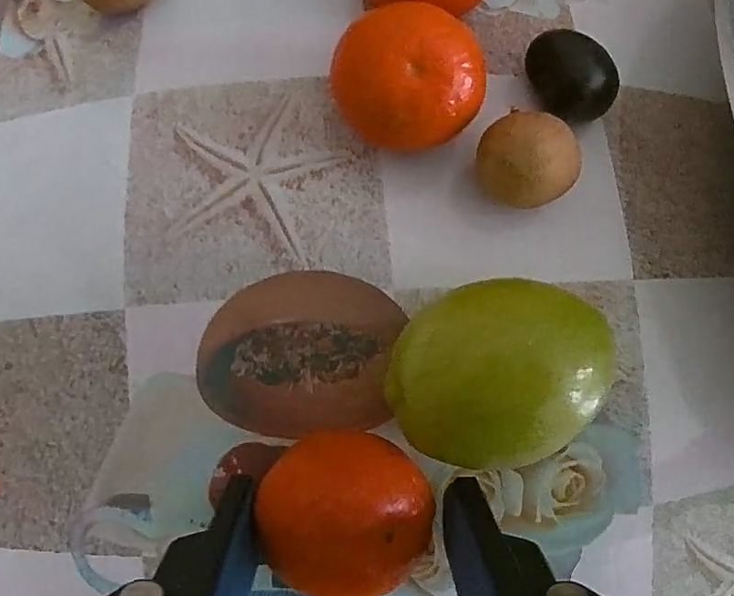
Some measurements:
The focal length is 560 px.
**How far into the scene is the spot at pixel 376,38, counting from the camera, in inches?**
4.6 inches from the camera.

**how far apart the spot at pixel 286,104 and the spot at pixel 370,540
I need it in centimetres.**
I'd say 11.0 centimetres.

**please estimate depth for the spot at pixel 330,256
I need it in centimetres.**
Its depth is about 13.7 centimetres.

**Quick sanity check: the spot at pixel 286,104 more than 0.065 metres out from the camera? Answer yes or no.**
yes

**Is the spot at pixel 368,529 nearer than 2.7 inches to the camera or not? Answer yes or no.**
no

